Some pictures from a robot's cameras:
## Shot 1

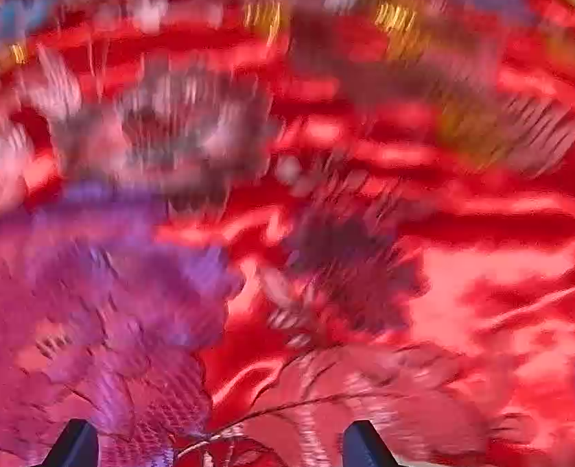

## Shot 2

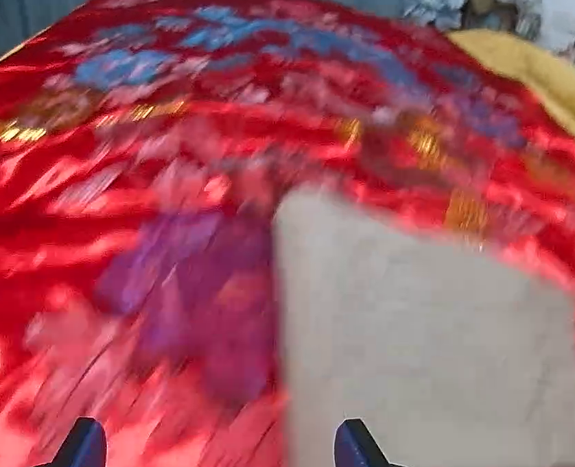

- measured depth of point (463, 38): 60.5 inches
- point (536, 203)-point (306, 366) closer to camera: point (306, 366)
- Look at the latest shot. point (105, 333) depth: 9.9 inches
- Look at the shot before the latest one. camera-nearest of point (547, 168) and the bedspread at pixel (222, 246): the bedspread at pixel (222, 246)
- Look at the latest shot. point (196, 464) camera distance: 7.8 inches
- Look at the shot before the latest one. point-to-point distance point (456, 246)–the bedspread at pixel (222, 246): 4.6 inches
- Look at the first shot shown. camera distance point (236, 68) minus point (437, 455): 5.4 inches
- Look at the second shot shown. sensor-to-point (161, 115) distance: 18.2 inches
